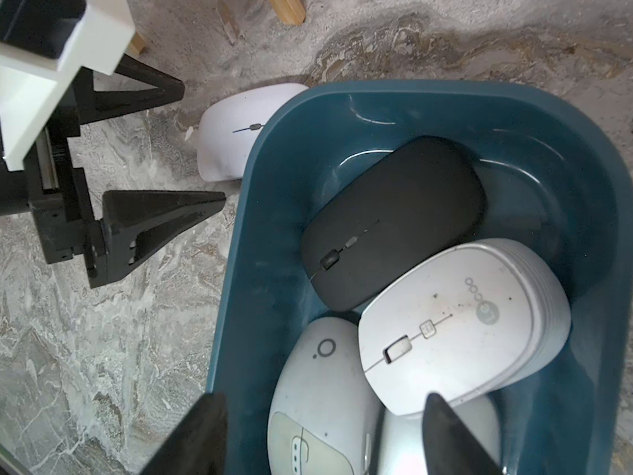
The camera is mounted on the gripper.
tcp to the white mouse at [324, 404] along the approach axis, how far
(Unit: centimetres) Digits only. Answer: 6.9
